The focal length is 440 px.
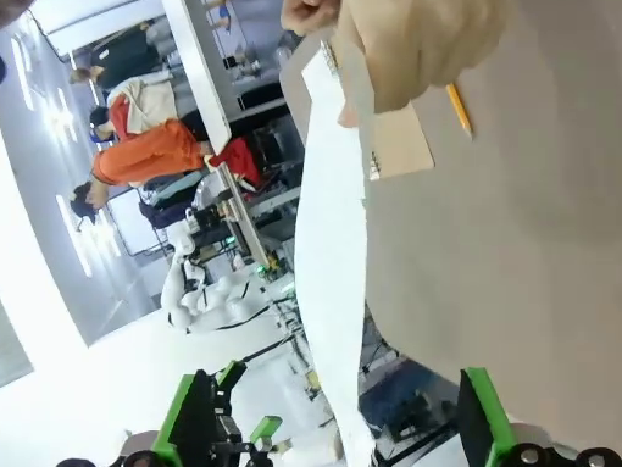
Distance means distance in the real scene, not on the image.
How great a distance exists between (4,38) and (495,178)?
5.12 metres

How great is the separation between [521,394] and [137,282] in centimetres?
595.9

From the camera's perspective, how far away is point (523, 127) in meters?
0.32

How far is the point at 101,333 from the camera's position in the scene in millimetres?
4155

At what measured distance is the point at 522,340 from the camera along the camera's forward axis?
440 millimetres

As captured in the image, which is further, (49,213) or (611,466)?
(49,213)

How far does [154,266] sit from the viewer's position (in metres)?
5.79

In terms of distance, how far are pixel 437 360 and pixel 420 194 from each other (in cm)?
31.1

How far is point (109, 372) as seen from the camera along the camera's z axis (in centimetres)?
342.3

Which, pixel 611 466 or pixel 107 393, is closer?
pixel 611 466

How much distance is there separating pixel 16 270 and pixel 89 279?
0.96 m

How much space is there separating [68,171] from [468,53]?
5437mm

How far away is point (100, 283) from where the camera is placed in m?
4.64

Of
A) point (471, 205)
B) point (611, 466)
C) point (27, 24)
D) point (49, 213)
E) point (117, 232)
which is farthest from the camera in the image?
point (117, 232)

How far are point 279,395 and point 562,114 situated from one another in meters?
2.77

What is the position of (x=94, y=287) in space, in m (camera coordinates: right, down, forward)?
(-2.375, 0.557, 4.431)

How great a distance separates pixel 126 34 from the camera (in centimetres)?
407.0

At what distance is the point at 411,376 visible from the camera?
2691mm

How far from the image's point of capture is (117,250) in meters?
5.51

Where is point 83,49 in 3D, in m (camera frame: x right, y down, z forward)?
(-2.901, -2.341, 4.774)

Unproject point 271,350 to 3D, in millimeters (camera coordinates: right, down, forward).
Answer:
(-277, 795, 2947)

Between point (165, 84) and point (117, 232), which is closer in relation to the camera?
point (165, 84)

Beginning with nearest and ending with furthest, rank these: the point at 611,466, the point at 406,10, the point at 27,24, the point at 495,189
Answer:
the point at 611,466, the point at 406,10, the point at 495,189, the point at 27,24
